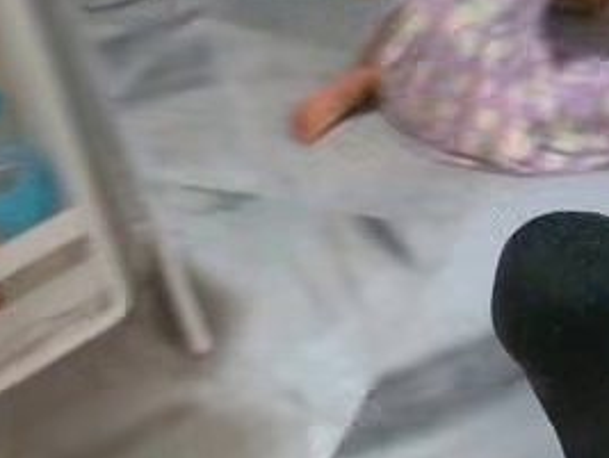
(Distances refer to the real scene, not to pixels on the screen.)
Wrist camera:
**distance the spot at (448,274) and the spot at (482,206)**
about 12.8 cm

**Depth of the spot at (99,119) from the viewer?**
about 66.4 cm

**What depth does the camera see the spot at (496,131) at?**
about 126.0 cm

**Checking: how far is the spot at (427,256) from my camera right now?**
about 117.9 cm

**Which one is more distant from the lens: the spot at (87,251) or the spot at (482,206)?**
the spot at (482,206)

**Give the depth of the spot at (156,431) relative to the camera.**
about 101.1 cm

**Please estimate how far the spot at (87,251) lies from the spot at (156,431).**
about 36.0 cm

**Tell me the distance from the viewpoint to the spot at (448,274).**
about 115.4 cm

